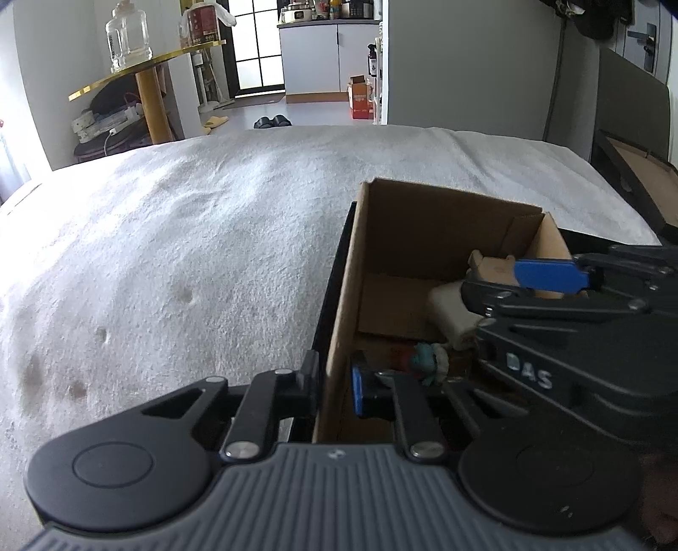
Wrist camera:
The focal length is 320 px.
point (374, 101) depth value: 62.2in
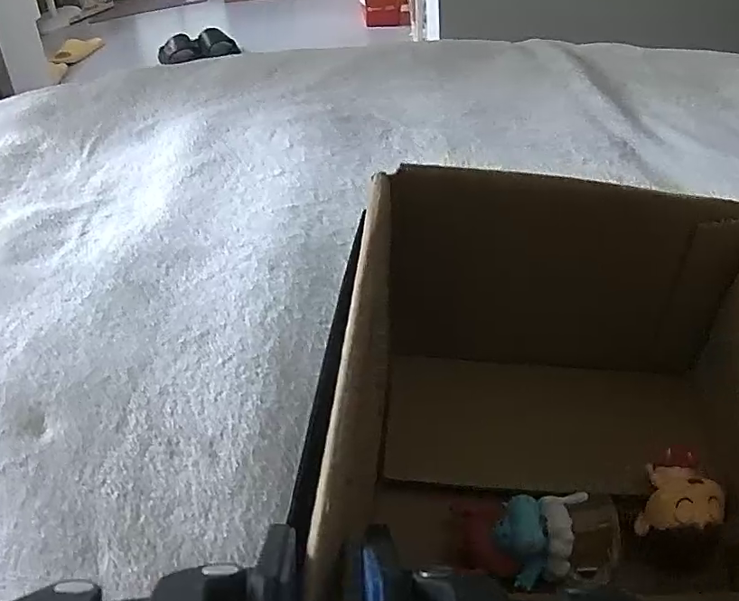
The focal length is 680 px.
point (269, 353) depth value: 11.4in
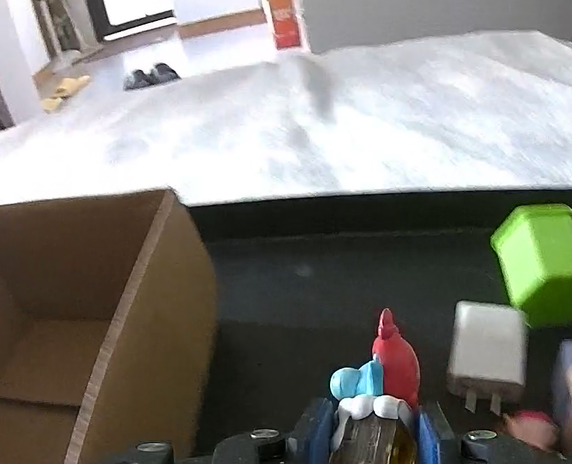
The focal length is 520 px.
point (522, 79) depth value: 18.3in
